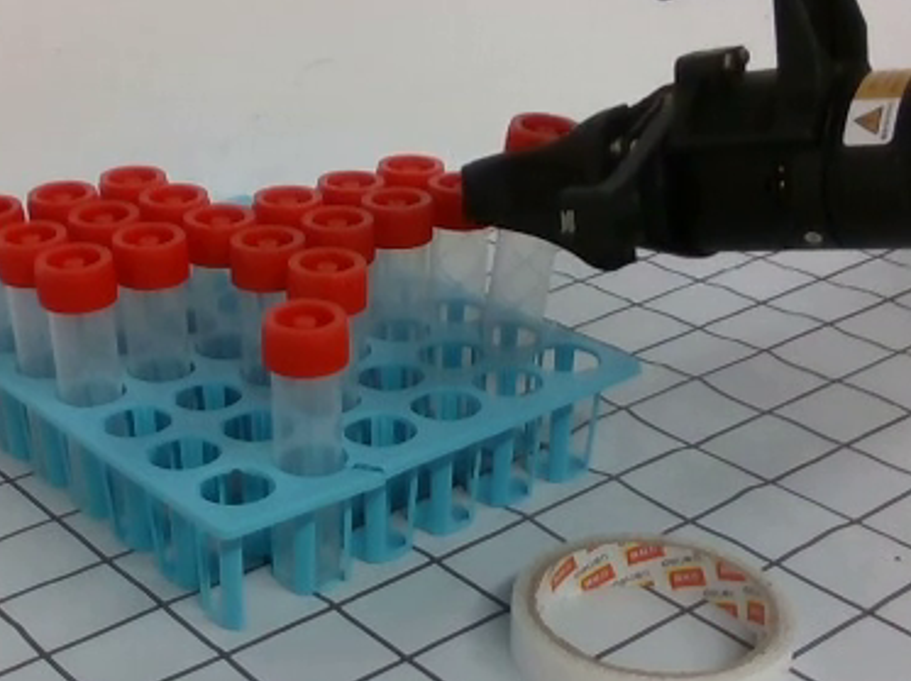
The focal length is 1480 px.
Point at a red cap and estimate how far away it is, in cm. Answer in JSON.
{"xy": [306, 345], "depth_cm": 48.9}
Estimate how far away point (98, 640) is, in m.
0.53
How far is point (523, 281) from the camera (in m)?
0.62
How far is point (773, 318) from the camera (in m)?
0.77
